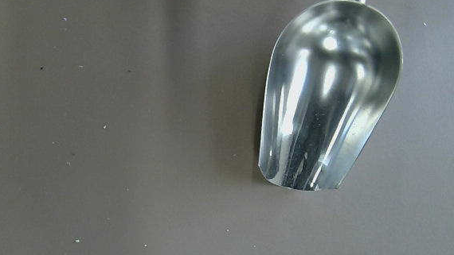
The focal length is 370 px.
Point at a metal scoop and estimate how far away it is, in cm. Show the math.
Pixel: (336, 62)
Opposite edges: (270, 58), (391, 93)
Apparent span = √((391 − 270)² + (93 − 58)²) = 126 px
Physical span ≈ 9.8 cm
Depth = focal length × physical span / apparent span = 370 × 9.8 / 126 = 28.8 cm
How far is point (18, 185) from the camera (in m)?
0.299
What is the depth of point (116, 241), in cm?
30.6
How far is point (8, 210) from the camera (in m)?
0.299
